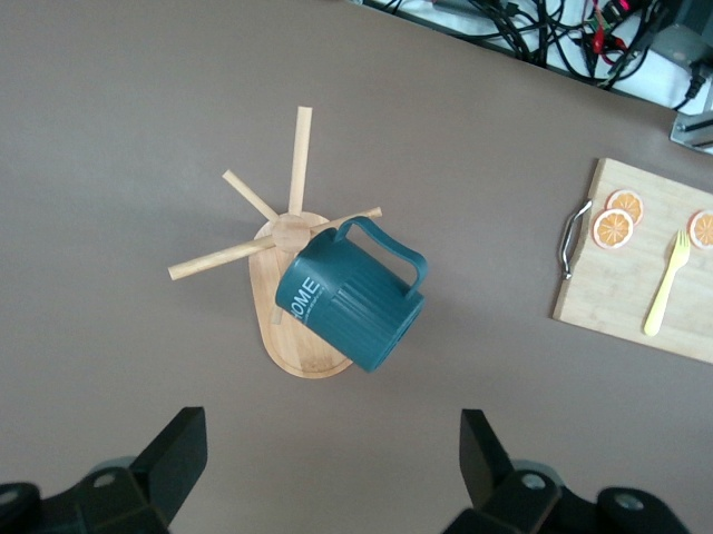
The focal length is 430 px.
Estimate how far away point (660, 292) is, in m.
0.621
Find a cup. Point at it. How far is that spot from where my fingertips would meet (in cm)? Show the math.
Where the fingertips would meet: at (332, 434), depth ≈ 16.4 cm
Cup: at (335, 288), depth ≈ 31.3 cm
Ahead = object depth - fingertip depth = 31.3 - 16.4 = 14.9 cm
Right of the fingertips ≈ -0.7 cm
Down from the fingertips ≈ -5.0 cm
Distance = √(ahead² + right² + down²) = √(14.9² + (-0.7)² + (-5.0)²) = 15.7 cm
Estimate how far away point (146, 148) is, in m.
0.526
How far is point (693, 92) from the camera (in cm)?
61.5
